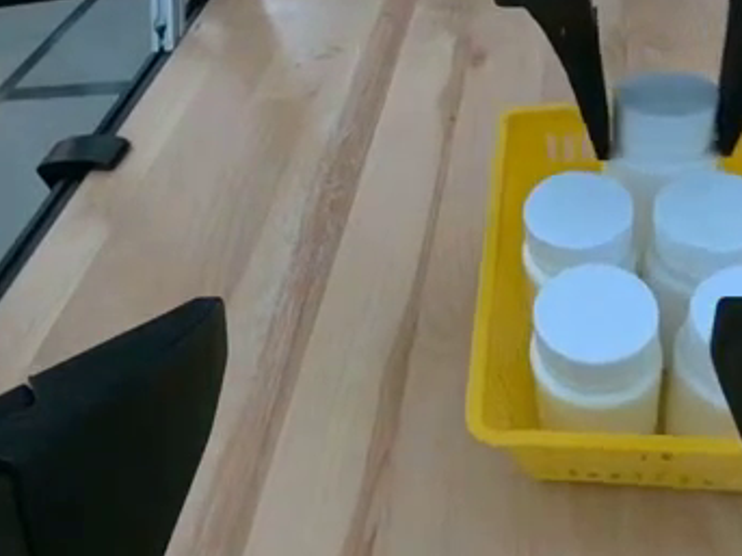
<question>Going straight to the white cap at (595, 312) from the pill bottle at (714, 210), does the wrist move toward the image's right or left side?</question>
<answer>left</answer>
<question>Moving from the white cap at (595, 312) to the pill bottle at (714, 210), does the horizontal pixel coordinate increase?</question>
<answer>yes</answer>
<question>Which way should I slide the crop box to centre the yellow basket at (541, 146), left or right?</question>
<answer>right</answer>
